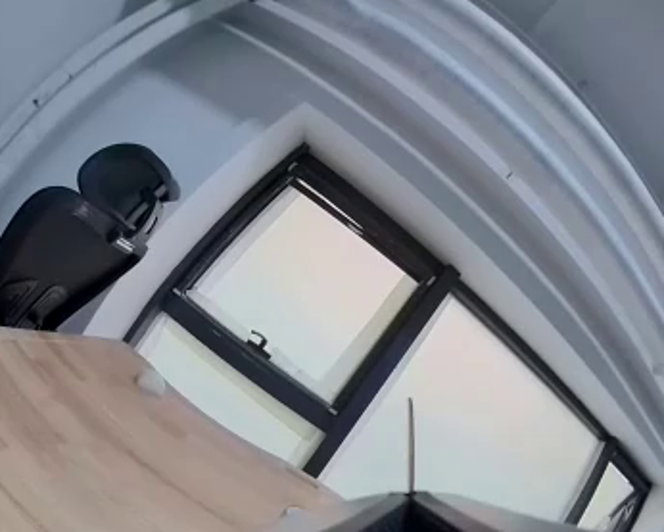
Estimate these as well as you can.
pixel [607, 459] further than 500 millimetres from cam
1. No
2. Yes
2
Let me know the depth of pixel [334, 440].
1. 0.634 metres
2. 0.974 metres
2
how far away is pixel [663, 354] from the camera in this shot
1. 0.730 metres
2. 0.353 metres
1
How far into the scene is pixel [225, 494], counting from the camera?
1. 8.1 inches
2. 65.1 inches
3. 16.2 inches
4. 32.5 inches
3
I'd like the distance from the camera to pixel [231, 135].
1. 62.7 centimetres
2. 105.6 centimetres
2
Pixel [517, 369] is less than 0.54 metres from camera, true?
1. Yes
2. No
2
